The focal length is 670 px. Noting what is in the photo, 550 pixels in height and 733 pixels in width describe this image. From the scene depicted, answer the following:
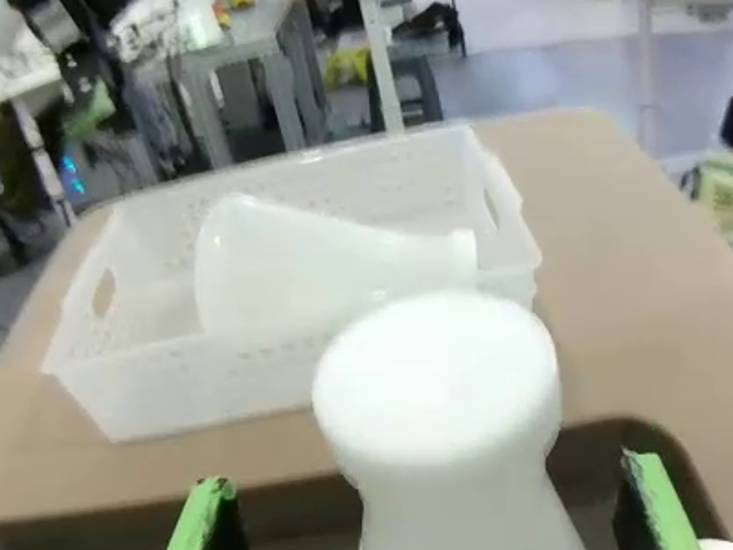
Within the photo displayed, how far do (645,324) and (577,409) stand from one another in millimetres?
84

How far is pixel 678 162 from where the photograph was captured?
6.695 feet

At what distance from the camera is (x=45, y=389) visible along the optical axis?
0.46 m

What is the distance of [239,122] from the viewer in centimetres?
279.6

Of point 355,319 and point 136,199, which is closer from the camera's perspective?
point 355,319

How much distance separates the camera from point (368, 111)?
320.0cm

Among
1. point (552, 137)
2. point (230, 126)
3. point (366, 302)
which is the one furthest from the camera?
point (230, 126)

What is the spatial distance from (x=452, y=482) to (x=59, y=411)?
1.317 feet

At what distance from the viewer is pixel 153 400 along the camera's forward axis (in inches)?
14.55

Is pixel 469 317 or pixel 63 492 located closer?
pixel 469 317

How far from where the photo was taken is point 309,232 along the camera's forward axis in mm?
402

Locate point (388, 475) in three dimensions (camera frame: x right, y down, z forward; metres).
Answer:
(0.004, 0.037, 0.118)

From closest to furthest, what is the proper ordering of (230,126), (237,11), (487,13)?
(237,11), (230,126), (487,13)

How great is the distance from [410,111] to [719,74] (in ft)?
5.67

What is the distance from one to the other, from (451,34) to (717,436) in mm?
4067

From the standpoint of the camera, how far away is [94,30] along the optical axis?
0.38 meters

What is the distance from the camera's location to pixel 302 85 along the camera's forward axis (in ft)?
8.98

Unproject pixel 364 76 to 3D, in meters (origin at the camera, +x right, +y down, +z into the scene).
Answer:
(-0.021, -1.098, 3.590)

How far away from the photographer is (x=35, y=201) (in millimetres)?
2767

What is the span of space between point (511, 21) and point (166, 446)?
476.3cm

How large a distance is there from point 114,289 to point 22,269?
104.01 inches

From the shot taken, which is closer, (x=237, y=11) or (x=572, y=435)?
(x=572, y=435)

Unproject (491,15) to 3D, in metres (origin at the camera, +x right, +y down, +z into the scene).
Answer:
(0.920, -1.993, 4.787)
